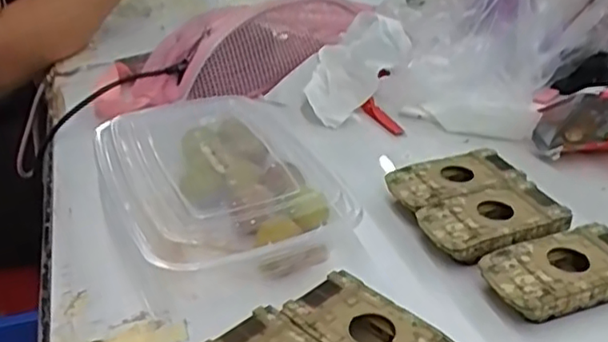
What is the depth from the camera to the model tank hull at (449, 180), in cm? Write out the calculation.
Edges: (390, 194), (511, 165)
Real size across the view ~ 9.3 cm
Apparent size = sqrt((511 - 390)**2 + (194 - 165)**2) = 124 px
Focal length ~ 640 px
Depth = focal length * real size / apparent size = 640 * 9.3 / 124 = 48.0 cm
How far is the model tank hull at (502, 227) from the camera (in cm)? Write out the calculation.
Edges: (431, 241), (551, 200)
Real size across the view ~ 8.6 cm
Apparent size = sqrt((551 - 431)**2 + (241 - 200)**2) = 127 px
Depth = focal length * real size / apparent size = 640 * 8.6 / 127 = 43.3 cm
